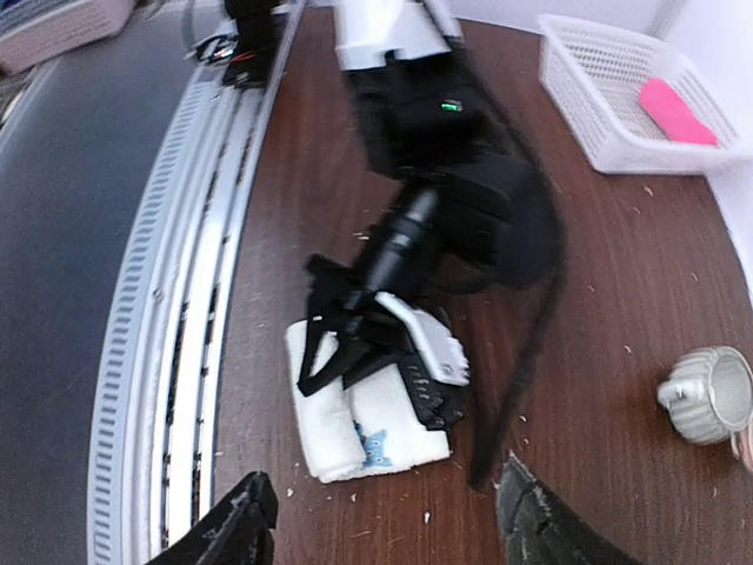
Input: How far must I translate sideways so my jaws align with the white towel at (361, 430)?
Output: I'd say 0.8 in to the left.
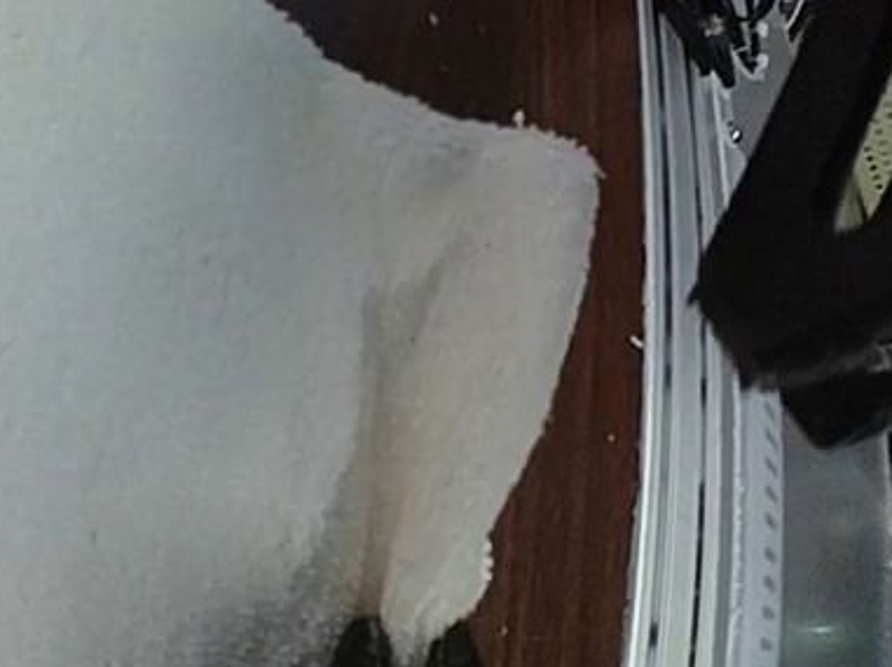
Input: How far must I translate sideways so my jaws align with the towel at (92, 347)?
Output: I'd say 1.3 in to the left.
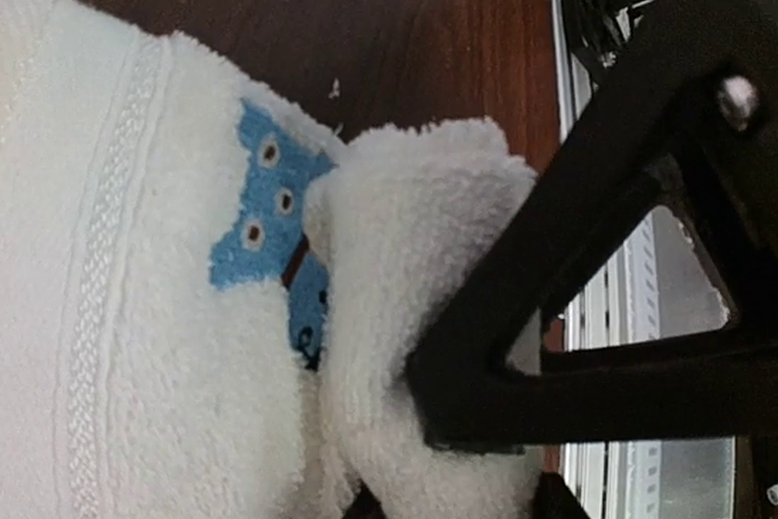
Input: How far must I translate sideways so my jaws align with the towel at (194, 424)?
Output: I'd say 1.6 in to the left.
